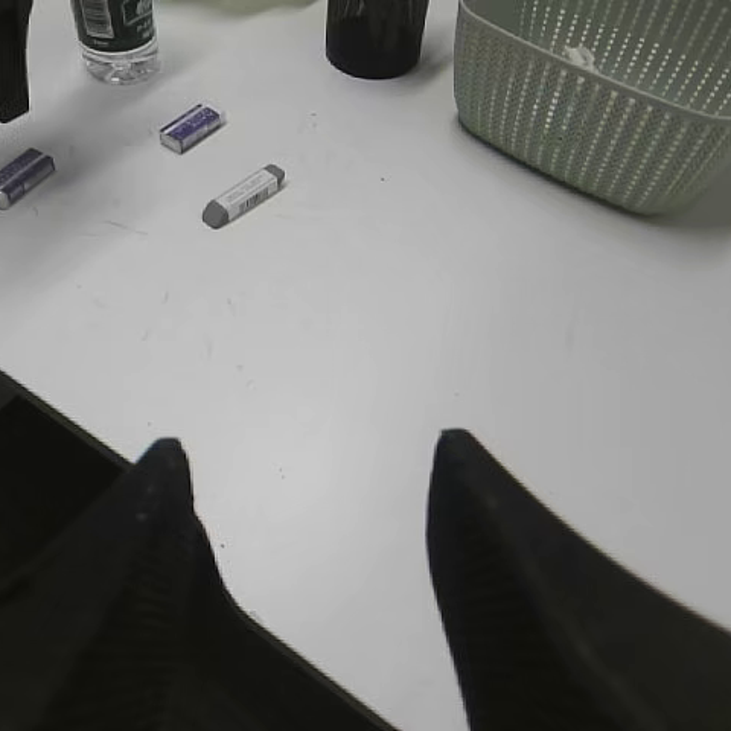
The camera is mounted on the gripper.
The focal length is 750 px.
Report fingertip-to-basket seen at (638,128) range. I need it in mm. Number only.
404
